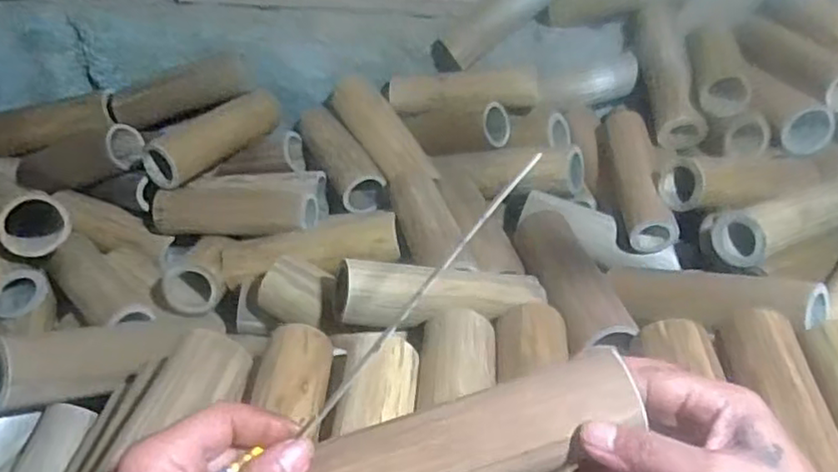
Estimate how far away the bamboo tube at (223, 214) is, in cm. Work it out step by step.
Edges: (150, 211), (317, 211)
Physical size: about 18.4 cm
Size in pixels = 317 - 150 = 167 px
Focal length: about 660 px
Depth = focal length * physical size / size in pixels = 660 * 18.4 / 167 = 72.7 cm
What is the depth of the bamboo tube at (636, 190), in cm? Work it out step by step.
Edges: (613, 111), (658, 252)
Physical size: about 15.6 cm
Size in pixels = sqrt((658 - 613)^2 + (252 - 111)^2) = 148 px
Depth = focal length * physical size / size in pixels = 660 * 15.6 / 148 = 69.6 cm
